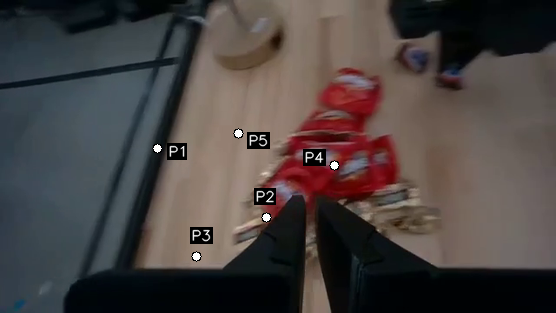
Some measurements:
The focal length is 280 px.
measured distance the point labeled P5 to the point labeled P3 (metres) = 0.187
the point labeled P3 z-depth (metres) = 0.371
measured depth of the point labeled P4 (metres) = 0.314
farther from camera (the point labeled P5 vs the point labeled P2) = point labeled P5
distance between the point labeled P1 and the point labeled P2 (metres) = 0.226
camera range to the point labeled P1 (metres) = 0.452
